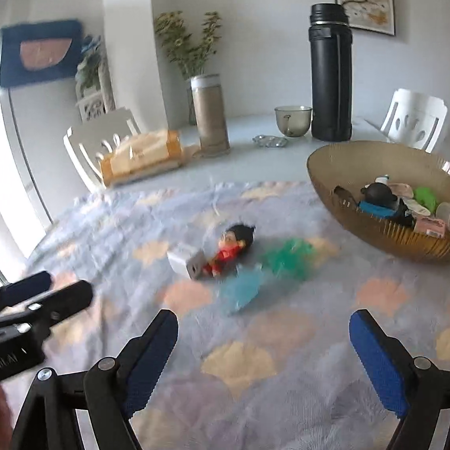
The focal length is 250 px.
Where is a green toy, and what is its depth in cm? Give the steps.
Location: (290, 259)
Edges: (264, 255), (310, 261)
Apparent size = sqrt((310 - 264)^2 + (261 - 255)^2) = 46 px
True size ≈ 4.7 cm
Depth = focal length * true size / apparent size = 250 * 4.7 / 46 = 25.5 cm
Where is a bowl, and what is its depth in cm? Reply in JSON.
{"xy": [293, 118], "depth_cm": 57.1}
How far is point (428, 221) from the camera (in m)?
0.25
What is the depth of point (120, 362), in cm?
6.8
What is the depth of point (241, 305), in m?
0.20
